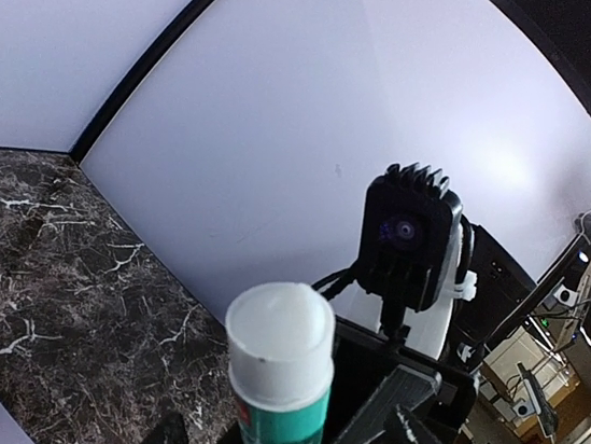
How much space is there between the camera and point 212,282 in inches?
31.75

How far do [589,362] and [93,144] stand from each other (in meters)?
6.619

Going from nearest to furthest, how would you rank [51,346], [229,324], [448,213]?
[229,324] < [448,213] < [51,346]

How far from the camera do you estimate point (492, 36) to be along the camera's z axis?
2.231ft

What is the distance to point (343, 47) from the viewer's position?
28.74 inches

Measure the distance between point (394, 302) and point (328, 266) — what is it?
625 millimetres

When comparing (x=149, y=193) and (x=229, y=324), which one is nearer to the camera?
(x=229, y=324)

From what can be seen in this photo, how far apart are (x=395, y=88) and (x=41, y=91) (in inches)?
28.37

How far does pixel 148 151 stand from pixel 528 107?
0.872 m

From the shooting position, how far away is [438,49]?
702 millimetres

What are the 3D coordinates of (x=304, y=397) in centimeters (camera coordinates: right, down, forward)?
(0.2, 3.5, 6.8)

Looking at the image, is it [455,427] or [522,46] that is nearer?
[455,427]

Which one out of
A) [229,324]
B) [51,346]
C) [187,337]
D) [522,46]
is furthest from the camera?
[522,46]

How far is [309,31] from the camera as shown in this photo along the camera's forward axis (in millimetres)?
736

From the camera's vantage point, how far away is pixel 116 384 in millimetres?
404

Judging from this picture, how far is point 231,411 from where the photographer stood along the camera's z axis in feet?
1.767

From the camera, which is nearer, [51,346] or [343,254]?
[51,346]

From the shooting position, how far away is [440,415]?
14.4 centimetres

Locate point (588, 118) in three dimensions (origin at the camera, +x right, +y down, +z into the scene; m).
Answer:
(0.692, -0.248, 0.660)

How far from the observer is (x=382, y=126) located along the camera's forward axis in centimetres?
73.4

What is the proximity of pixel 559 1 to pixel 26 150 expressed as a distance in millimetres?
2687

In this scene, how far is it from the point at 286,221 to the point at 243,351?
2.339 ft

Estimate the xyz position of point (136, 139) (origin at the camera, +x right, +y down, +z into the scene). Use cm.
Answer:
(-37.7, -19.8, 80.9)
